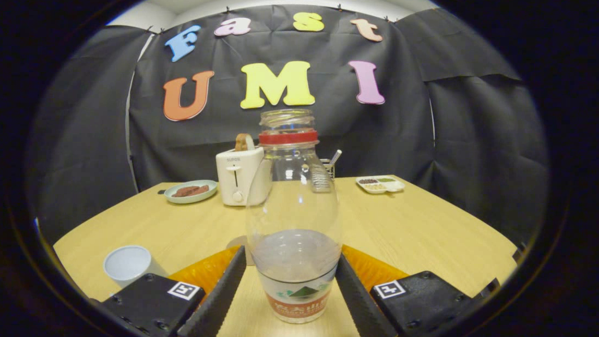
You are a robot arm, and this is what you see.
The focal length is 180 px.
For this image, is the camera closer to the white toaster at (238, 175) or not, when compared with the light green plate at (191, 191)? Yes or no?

Yes.

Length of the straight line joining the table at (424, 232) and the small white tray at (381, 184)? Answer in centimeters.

27.0

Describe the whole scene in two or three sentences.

A gripper with dark and orange fingers reaches toward a clear bottle that is partly filled with liquid on a light wooden table. Behind it are a white toaster with bread sticking out, a plate of reddish-brown food, a pale cup and a white tray. Black cloth hangs around the table, with colourful letters reading "Fast UMI" on it.

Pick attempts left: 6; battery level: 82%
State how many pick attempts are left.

6 attempts

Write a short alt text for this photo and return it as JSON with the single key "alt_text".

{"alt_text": "Fisheye view of a gripper at a clear bottle on a wooden table, with colourful letters on a black backdrop."}

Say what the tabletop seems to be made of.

Light-coloured wood

